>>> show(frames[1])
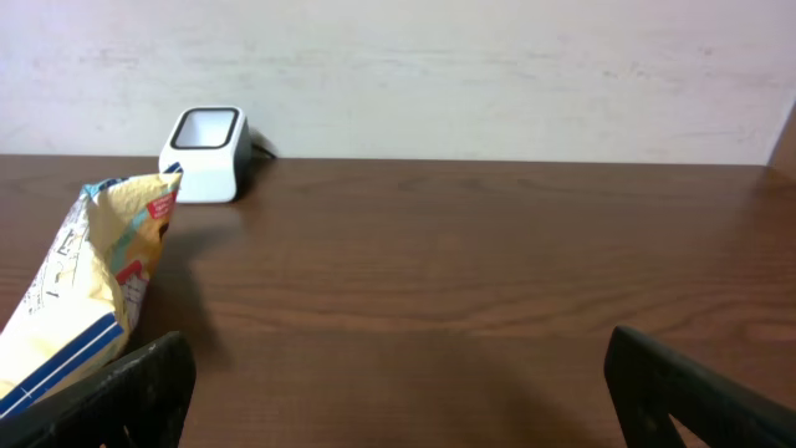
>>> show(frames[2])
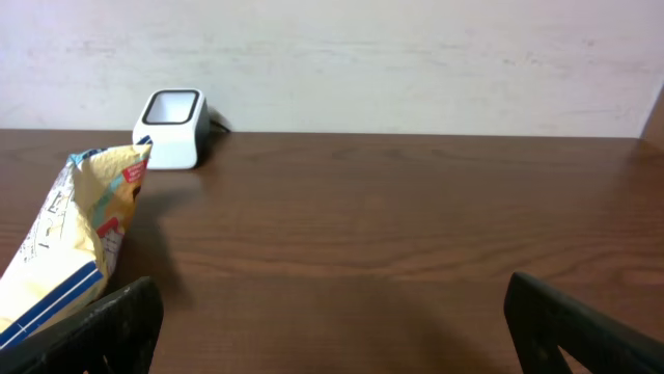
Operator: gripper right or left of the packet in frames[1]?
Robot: right
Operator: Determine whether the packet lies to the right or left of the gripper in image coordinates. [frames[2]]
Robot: left
